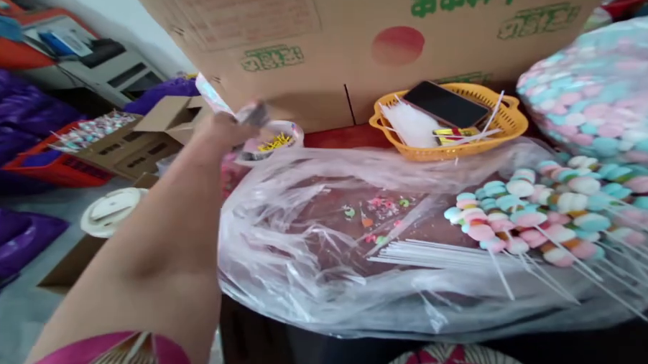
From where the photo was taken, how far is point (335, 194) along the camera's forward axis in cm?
41.5

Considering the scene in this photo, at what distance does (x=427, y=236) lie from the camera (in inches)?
13.19

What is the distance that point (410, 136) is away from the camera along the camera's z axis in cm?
41.4

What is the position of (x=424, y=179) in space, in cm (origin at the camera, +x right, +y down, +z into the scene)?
(15.0, -0.5, 32.3)

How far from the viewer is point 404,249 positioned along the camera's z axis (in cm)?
32.1

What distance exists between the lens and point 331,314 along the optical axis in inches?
11.17

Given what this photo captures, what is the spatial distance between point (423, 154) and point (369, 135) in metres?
0.159

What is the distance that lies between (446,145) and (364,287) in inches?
12.90

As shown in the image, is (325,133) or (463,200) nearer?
(463,200)

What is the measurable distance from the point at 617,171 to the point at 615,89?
0.492 feet

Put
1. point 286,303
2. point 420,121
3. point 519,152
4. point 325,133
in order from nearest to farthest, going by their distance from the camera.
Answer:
1. point 286,303
2. point 519,152
3. point 420,121
4. point 325,133

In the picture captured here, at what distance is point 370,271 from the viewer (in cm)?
32.6

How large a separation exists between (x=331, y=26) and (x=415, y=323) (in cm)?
56.1

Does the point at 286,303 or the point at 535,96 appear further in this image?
the point at 535,96

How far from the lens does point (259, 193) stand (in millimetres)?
366

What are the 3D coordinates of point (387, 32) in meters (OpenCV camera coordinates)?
(0.109, -0.341, 0.360)

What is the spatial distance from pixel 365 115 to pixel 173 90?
1884 millimetres

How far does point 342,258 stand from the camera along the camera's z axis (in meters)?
0.343

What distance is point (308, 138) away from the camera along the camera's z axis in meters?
0.535

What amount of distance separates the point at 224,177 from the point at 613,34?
78.4cm

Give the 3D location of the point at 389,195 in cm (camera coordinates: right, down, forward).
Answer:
(11.6, 3.0, 39.1)

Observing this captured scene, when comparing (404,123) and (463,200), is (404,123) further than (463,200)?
Yes

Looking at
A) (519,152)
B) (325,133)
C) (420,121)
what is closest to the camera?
(519,152)
